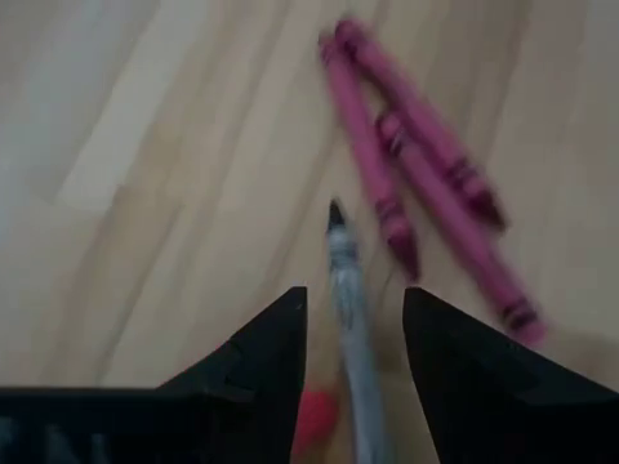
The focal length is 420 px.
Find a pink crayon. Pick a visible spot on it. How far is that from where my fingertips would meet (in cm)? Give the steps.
Where the fingertips would meet: pixel (360, 308), depth ≈ 11.0 cm
Pink crayon: pixel (463, 232), depth ≈ 11.7 cm
Forward = object depth - fingertip depth = 11.7 - 11.0 = 0.7 cm
Right of the fingertips ≈ 3.0 cm
Down from the fingertips ≈ -2.0 cm
Total distance = sqrt(forward^2 + right^2 + down^2) = sqrt(0.7^2 + 3.0^2 + (-2.0)^2) = 3.7 cm
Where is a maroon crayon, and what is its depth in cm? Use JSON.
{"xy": [348, 97], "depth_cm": 13.3}
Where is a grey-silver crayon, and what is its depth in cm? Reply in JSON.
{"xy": [346, 268], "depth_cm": 12.3}
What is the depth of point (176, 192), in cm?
14.0
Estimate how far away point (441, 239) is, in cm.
12.3
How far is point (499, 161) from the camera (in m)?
0.128
